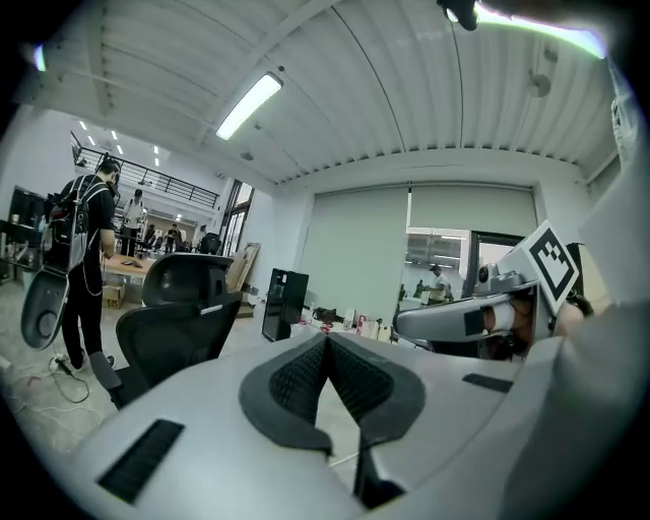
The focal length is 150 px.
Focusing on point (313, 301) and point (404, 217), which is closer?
point (404, 217)

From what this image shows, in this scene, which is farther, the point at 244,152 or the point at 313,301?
the point at 313,301

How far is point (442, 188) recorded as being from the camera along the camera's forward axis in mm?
1715

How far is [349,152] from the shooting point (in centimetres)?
200.4

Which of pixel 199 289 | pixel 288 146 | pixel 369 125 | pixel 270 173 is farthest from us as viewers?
pixel 270 173

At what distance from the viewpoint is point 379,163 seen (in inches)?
76.45

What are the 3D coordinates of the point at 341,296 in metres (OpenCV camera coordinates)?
(0.250, 0.564, 2.351)

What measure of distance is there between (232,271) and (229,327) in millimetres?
3489

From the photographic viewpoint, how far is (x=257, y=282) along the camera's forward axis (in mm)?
3319

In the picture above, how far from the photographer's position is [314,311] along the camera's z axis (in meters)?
2.390

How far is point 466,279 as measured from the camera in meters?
1.499

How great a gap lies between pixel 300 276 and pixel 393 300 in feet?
4.370

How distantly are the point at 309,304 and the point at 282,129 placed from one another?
2760mm

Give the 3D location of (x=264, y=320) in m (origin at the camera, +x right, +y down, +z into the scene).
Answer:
(-0.915, 0.906, 2.123)

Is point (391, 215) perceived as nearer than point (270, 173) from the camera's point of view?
Yes

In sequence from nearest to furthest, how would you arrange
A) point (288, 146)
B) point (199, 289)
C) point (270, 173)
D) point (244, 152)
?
point (199, 289) → point (244, 152) → point (288, 146) → point (270, 173)

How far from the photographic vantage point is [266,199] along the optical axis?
143.37 inches

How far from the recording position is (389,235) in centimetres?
209.1

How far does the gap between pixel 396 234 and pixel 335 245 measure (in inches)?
38.68

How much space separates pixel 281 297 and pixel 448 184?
277.6 centimetres

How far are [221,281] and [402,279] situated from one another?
2064 millimetres

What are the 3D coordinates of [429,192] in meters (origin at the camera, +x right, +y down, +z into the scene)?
(1.452, -0.953, 1.818)

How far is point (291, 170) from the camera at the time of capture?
8.831 ft
